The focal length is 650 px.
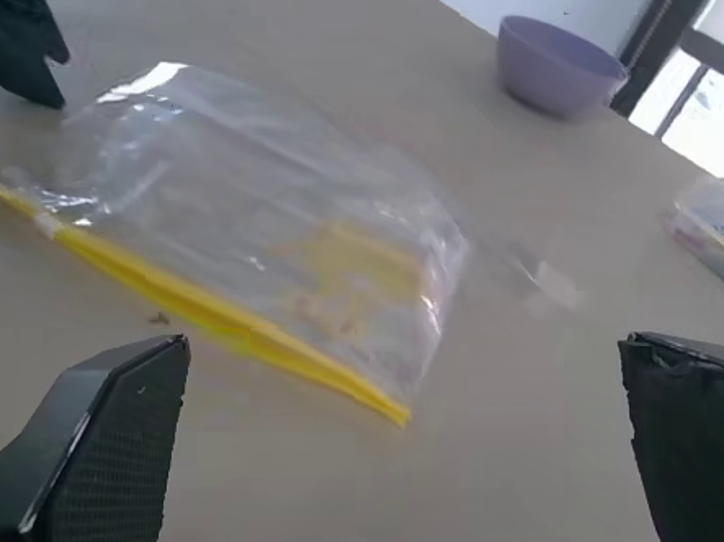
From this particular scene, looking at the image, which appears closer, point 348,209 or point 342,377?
point 342,377

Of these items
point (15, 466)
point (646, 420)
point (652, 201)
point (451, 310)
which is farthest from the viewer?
point (652, 201)

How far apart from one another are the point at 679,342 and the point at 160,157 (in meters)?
0.300

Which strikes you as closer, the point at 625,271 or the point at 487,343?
the point at 487,343

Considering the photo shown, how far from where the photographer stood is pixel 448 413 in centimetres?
27.1

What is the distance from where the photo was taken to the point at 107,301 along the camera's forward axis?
0.256 meters

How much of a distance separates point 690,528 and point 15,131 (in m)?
0.334

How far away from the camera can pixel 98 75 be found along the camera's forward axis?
0.379 m

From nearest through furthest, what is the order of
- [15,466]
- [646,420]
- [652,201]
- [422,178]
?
[15,466], [646,420], [422,178], [652,201]

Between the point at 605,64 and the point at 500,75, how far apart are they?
0.107 metres

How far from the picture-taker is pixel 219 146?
1.203 feet

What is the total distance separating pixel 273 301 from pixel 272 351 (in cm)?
3.3

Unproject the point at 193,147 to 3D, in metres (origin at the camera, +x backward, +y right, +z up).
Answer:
(-0.357, -0.093, 0.068)

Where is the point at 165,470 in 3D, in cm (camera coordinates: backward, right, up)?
(-9.0, -2.8, -2.9)

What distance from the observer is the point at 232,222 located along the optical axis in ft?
1.052

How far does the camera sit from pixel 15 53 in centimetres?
31.3

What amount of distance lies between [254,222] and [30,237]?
0.104 m

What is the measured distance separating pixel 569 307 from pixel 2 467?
34.2cm

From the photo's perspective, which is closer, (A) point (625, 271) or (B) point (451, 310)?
(B) point (451, 310)

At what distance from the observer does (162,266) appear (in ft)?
0.923

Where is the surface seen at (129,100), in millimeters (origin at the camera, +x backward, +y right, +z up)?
(-371, -134, 98)

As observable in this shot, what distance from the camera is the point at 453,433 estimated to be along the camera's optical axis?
26.2 centimetres

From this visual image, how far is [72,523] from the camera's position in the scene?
0.200 ft
